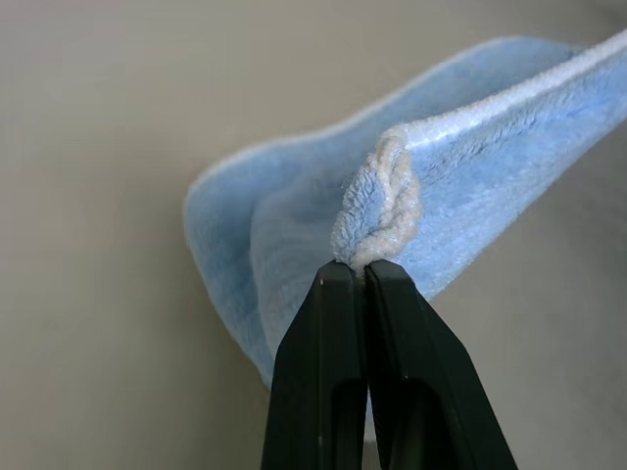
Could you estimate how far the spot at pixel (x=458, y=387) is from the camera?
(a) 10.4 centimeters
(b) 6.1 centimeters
(b)
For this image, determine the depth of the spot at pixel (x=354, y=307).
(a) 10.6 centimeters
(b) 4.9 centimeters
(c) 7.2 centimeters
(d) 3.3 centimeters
(c)
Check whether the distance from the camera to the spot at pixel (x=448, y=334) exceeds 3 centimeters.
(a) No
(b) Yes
(b)
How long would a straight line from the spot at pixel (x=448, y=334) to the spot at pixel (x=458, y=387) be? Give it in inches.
0.4 inches
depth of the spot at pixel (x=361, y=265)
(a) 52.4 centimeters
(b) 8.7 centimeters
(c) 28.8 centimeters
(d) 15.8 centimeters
(b)
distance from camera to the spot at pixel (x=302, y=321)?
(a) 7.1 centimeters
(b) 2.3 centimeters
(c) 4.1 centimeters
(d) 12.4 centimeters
(a)
